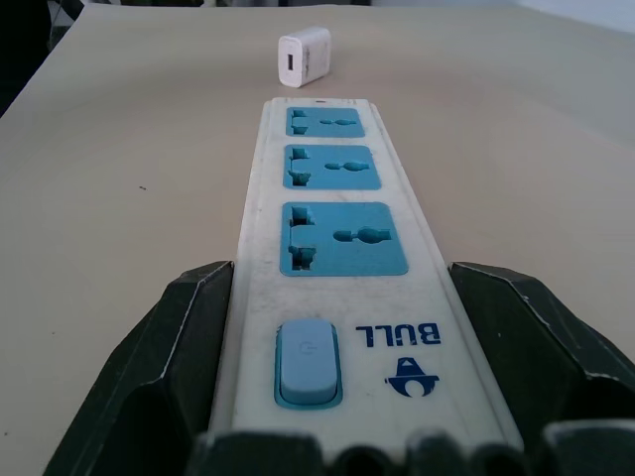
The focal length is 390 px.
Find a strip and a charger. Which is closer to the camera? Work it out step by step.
Strip: at (336, 248), depth ≈ 10.2 cm
Charger: at (304, 57), depth ≈ 28.9 cm
Compare the depths: 10.2 < 28.9
Closer to the camera: strip
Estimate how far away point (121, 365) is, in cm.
6.0
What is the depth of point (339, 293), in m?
0.089
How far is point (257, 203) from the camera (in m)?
0.118
